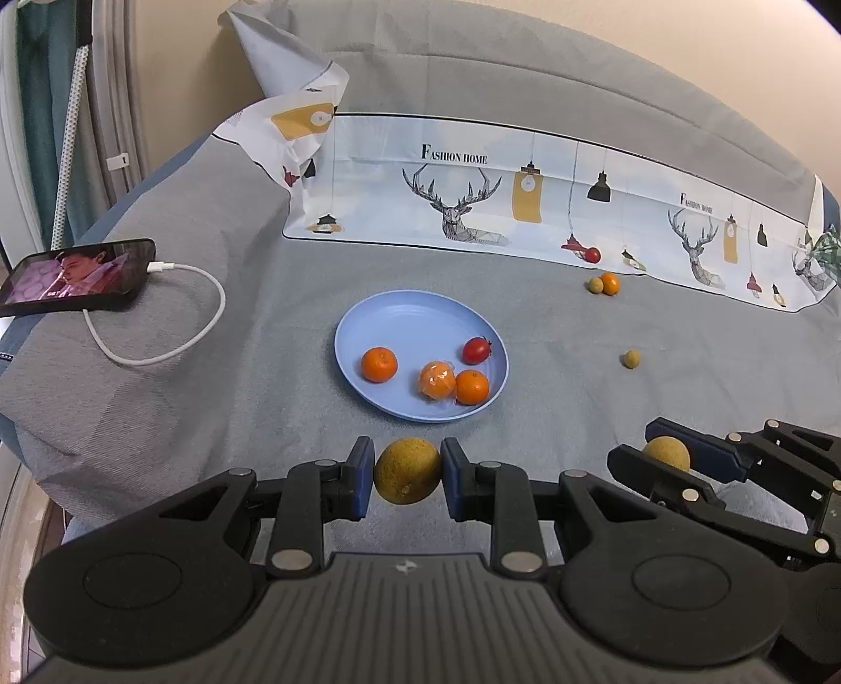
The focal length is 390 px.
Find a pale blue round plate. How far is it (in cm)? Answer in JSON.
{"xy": [421, 326], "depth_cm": 47.5}
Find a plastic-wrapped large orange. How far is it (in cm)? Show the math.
Location: (436, 381)
Edge pixels: (436, 360), (436, 400)
Apparent size = 400 - 360 = 40 px
Actual size ≈ 3.9 cm
Distance from the camera = focal length · actual size / apparent size = 390 · 3.9 / 40 = 38.0 cm
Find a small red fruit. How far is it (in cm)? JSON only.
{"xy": [477, 350], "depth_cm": 43.9}
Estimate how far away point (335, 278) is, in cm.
53.0
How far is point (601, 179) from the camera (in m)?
0.68
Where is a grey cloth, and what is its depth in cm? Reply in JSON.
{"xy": [112, 438], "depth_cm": 18.3}
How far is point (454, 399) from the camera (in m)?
0.40
